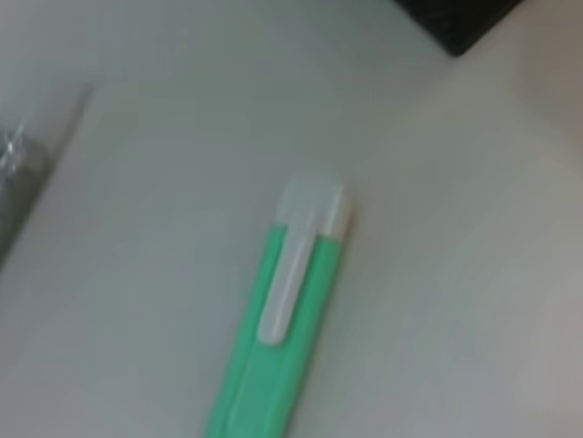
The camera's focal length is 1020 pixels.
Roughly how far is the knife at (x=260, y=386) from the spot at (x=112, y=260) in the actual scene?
Best guess: 4.7 centimeters.
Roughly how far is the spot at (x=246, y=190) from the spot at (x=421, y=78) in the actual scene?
Best guess: 4.7 centimeters.
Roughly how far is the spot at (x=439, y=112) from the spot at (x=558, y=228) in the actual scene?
Best guess: 3.7 centimeters.
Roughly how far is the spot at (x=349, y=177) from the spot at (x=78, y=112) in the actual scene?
Best guess: 6.7 centimeters.
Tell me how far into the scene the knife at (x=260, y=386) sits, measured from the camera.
About 20.8 centimeters.
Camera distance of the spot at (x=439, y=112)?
The spot at (x=439, y=112) sits about 23.0 centimeters away.
